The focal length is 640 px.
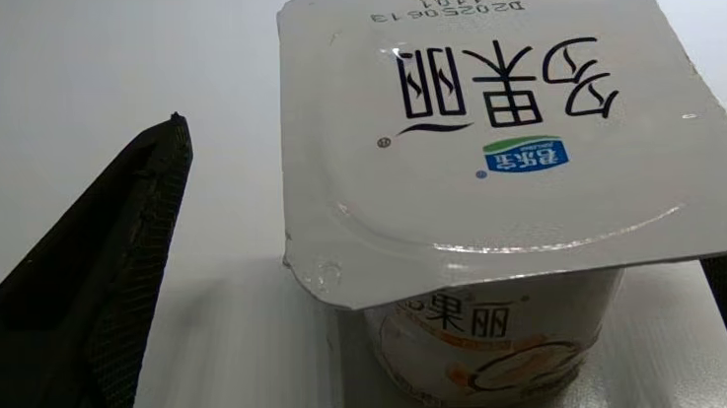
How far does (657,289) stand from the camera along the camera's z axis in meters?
0.135

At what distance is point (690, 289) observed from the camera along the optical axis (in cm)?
13.4

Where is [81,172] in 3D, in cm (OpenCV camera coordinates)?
(-7.7, -0.9, 17.5)

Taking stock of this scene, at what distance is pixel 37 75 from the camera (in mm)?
205

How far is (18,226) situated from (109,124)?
0.127 ft

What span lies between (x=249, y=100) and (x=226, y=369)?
0.084 m

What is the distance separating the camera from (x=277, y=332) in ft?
0.451

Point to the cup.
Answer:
(501, 187)

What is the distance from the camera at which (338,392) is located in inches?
5.04

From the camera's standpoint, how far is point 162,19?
0.220 meters

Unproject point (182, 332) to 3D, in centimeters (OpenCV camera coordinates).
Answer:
(-3.9, 2.8, 14.0)

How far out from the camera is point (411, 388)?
120 millimetres

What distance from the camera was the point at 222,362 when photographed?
134 millimetres

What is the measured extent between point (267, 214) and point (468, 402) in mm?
69
